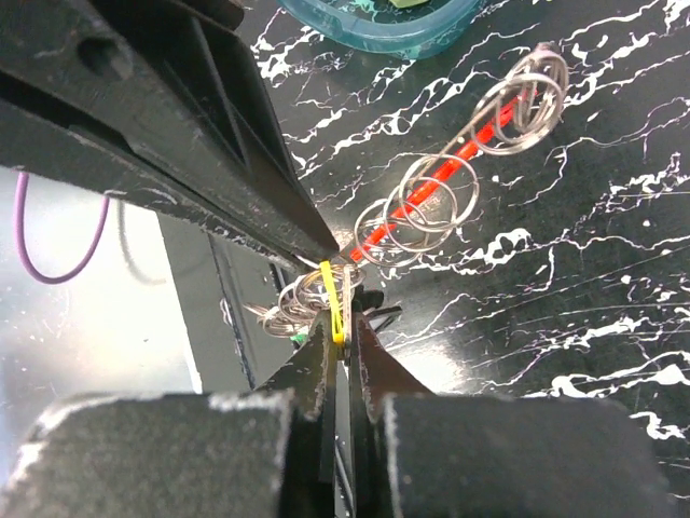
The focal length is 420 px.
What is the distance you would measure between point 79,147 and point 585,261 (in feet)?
1.213

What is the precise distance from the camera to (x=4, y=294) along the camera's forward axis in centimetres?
57.0

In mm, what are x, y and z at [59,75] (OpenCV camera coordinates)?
(-57, -37, 82)

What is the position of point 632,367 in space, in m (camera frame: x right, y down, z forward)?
(0.228, 0.084, 0.336)

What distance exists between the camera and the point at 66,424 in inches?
1.29

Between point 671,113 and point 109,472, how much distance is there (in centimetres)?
44.8

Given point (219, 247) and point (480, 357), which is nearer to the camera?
point (480, 357)

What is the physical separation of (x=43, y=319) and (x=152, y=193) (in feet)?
1.845

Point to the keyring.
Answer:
[431,200]

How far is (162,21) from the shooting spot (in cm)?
11.3

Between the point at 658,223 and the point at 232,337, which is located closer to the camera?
the point at 658,223

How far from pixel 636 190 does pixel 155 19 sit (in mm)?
376

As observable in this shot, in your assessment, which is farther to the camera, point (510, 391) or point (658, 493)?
point (510, 391)

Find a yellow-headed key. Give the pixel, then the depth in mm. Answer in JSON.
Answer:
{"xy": [336, 302], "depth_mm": 112}

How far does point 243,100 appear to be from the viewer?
13.6 cm

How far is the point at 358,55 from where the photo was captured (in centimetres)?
44.3

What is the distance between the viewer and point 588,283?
0.353 m

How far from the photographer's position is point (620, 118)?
358 millimetres

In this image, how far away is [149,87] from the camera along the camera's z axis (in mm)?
90
